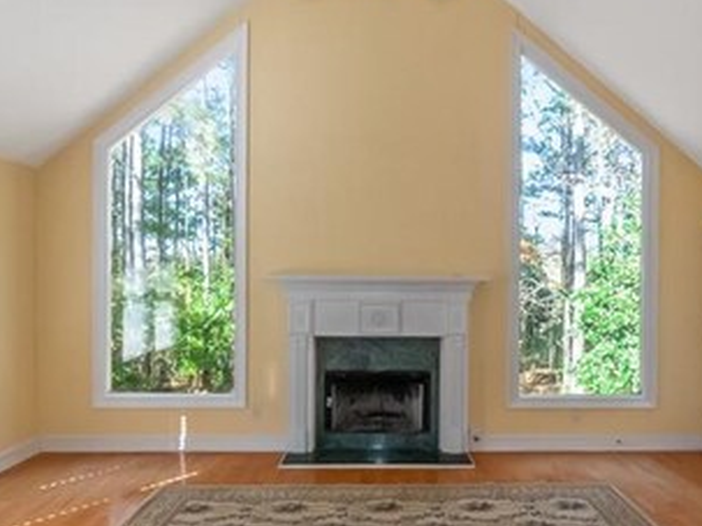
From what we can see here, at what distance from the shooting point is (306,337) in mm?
5595

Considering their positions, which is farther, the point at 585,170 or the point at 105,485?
the point at 585,170

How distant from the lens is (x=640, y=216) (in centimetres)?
576

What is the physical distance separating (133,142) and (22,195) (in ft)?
3.01

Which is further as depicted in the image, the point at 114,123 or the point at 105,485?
the point at 114,123

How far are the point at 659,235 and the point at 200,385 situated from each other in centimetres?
387

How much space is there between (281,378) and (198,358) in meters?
0.69

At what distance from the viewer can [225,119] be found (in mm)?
5936

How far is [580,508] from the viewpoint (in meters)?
4.19

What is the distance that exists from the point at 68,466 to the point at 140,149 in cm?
248

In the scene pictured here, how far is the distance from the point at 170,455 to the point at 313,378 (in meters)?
1.25

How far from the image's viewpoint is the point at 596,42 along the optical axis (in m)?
5.16

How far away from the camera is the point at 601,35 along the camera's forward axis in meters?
5.01

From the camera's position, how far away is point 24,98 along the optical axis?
4.89 meters

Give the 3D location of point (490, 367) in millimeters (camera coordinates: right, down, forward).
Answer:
(1116, 836, 5695)

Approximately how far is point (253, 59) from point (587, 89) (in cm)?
268

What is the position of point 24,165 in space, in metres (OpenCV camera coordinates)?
(-2.49, -0.74, 5.78)

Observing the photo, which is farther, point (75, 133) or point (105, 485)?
point (75, 133)

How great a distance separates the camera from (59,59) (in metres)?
4.71

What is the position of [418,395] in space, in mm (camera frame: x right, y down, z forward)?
(546, 1061, 5739)

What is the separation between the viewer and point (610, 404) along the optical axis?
18.6ft
